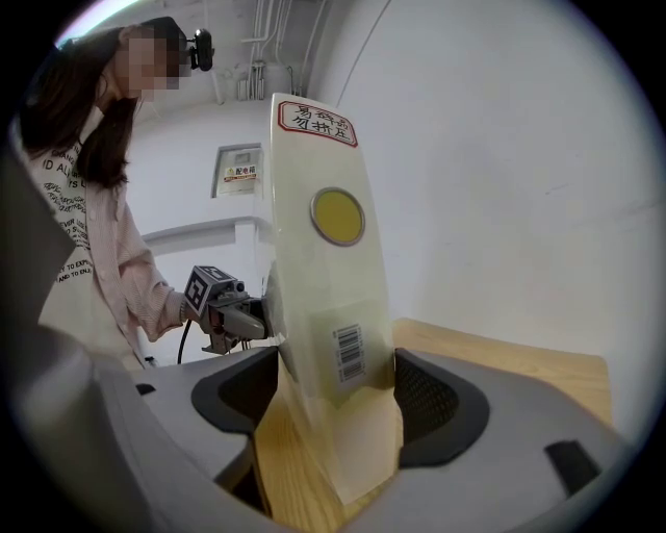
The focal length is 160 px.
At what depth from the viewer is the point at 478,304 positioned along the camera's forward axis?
0.295 metres

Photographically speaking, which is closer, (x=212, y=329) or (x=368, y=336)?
(x=368, y=336)

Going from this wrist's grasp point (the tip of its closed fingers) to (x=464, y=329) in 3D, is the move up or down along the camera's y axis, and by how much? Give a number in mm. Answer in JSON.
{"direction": "down", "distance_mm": 114}

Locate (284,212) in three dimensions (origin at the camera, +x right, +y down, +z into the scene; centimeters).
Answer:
(-2.6, -2.8, 7.8)

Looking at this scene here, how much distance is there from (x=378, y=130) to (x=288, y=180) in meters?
0.697

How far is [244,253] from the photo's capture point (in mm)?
954

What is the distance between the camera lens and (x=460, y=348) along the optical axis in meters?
0.285

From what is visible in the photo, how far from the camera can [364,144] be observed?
2.014 ft

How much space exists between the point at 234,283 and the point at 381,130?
723mm

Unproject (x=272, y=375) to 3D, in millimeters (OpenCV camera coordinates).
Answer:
(-41, 72, 87)

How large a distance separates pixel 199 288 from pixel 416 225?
0.561 metres

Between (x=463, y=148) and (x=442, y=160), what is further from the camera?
(x=442, y=160)

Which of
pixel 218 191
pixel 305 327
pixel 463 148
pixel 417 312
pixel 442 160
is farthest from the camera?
pixel 218 191

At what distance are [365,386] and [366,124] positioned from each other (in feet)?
2.876

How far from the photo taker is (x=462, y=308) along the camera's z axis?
334mm

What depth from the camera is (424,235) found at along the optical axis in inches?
16.83

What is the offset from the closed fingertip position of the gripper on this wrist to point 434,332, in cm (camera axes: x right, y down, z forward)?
(29.2, 13.8, 27.9)

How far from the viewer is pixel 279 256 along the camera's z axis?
77mm

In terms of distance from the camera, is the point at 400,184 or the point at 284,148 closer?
the point at 284,148

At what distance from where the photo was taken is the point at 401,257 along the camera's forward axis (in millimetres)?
533

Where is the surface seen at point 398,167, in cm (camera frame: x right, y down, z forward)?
(22.1, -34.3, 47.3)

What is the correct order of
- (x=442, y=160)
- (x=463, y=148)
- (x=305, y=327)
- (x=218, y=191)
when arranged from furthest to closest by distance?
1. (x=218, y=191)
2. (x=442, y=160)
3. (x=463, y=148)
4. (x=305, y=327)

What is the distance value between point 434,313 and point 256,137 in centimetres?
163.7

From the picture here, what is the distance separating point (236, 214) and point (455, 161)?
1159mm

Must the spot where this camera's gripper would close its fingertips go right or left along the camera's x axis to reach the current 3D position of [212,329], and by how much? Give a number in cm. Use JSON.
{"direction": "left", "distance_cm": 19.7}

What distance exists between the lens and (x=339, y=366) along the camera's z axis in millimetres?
80

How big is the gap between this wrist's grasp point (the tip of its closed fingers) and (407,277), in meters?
0.481
